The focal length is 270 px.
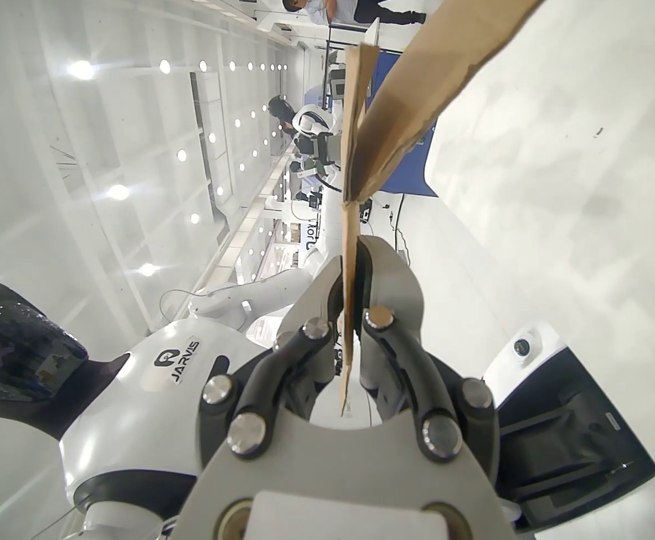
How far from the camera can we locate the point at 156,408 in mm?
364

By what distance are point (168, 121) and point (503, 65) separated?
5.202 meters

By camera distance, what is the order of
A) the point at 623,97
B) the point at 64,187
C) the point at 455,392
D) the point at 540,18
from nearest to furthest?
the point at 455,392 → the point at 623,97 → the point at 540,18 → the point at 64,187

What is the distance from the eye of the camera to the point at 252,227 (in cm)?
626.5

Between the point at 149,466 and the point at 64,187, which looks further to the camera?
the point at 64,187

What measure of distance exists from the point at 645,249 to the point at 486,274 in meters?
1.429

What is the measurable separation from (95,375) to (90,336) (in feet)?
13.065

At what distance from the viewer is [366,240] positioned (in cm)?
11.7

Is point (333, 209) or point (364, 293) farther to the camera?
point (333, 209)

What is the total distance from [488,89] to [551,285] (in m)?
0.374

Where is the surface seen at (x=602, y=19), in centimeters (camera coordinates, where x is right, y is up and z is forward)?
(30.2, 27.5, 22.4)

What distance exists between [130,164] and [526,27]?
4.658m

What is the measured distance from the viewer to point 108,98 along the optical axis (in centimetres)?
320.7

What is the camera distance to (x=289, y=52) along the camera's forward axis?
6.223 metres

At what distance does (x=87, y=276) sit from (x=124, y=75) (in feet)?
8.868

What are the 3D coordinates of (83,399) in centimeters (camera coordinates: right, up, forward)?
(-35.8, -19.1, 39.5)

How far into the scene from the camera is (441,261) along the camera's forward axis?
6.737 feet

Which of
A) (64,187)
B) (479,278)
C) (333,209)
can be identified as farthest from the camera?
(64,187)

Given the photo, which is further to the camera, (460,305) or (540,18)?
(460,305)

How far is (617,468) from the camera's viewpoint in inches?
19.42

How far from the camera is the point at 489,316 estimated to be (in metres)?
1.420

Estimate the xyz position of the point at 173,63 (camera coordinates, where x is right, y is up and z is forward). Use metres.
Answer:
(-2.538, 3.401, 4.111)

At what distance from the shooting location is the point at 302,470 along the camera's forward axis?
55 millimetres
